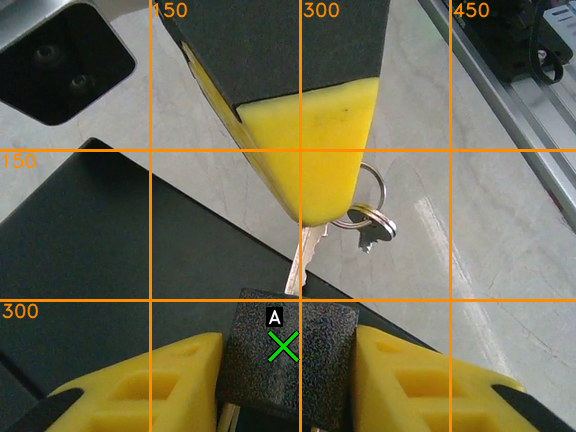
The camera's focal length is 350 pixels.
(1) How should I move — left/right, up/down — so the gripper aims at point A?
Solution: It needs 0.0 in to the left and 0.3 in up.
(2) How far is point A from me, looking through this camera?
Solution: 3.3 in or so.
